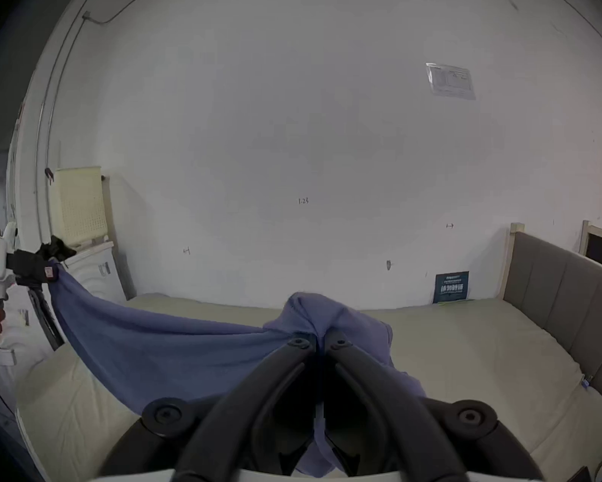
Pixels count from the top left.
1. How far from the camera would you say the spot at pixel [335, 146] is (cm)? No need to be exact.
77 centimetres
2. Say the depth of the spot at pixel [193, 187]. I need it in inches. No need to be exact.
37 inches
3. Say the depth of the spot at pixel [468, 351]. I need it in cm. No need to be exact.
47 centimetres
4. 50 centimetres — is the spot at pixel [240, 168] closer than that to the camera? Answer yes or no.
No
